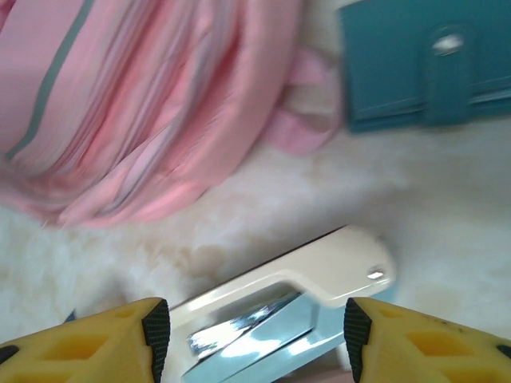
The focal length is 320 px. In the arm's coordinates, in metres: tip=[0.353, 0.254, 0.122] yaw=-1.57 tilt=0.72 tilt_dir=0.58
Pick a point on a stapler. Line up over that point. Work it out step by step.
Stapler: at (319, 279)
Spot straight below the gripper: (318, 281)
Offset right in the picture ≈ 0.000 m
Offset up in the picture ≈ 0.001 m
Picture right, in the arm's axes = (cos(yaw), sin(yaw)) = (cos(-1.57), sin(-1.57)) = (0.001, -1.000)
Picture up, in the arm's axes = (-sin(yaw), cos(yaw)) = (1.000, 0.001)
Move = offset right × picture right + offset up × picture up = 0.000 × (0.001, -1.000) + 0.001 × (1.000, 0.001) = (0.001, 0.000) m
Goal = tip + move = (0.353, 0.254) + (0.001, 0.000) = (0.354, 0.254) m
Length of the move = √(0.001² + 0.000²) = 0.001 m
Already lined up (within 0.02 m)? 0.001 < 0.02, so yes
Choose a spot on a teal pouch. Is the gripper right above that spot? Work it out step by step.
Teal pouch: at (423, 68)
Spot straight below the gripper: (318, 281)
Offset right in the picture ≈ 0.055 m
Offset up in the picture ≈ 0.112 m
Picture right, in the arm's axes = (cos(yaw), sin(yaw)) = (cos(-1.57), sin(-1.57)) = (0.001, -1.000)
Picture up, in the arm's axes = (-sin(yaw), cos(yaw)) = (1.000, 0.001)
Move = offset right × picture right + offset up × picture up = 0.055 × (0.001, -1.000) + 0.112 × (1.000, 0.001) = (0.112, -0.055) m
Goal = tip + move = (0.353, 0.254) + (0.112, -0.055) = (0.465, 0.199) m
Length of the move = √(0.112² + (-0.055)²) = 0.125 m
Lined up (within 0.02 m)? 0.125 ≥ 0.02, so no
